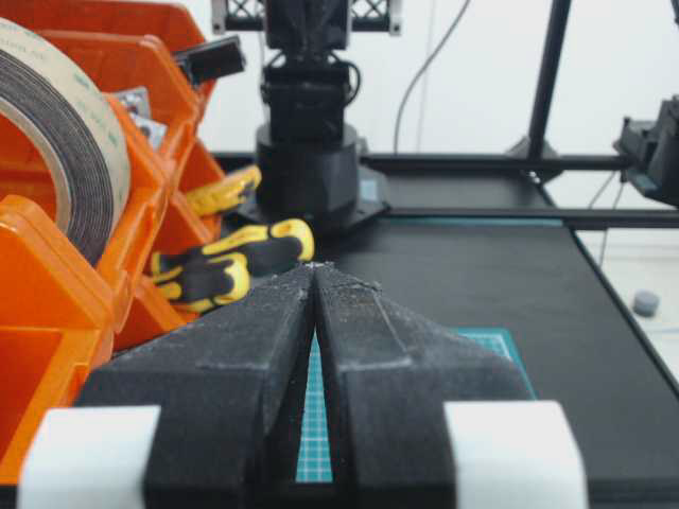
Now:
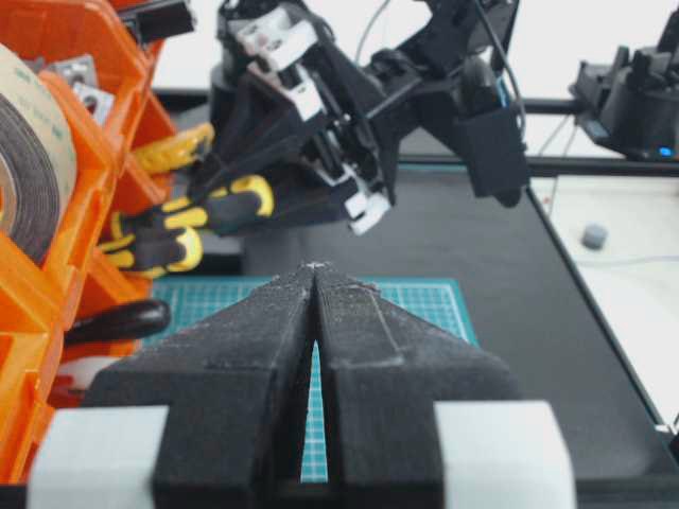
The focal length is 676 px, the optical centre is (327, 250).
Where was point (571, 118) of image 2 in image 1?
[617, 174]
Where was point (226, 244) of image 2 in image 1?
hidden
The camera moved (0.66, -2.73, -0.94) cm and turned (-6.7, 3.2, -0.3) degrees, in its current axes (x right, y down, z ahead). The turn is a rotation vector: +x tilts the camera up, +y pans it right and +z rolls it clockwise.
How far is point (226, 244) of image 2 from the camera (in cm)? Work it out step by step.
In image 1: hidden, so can't triangulate
Estimated depth ~ 60.4 cm
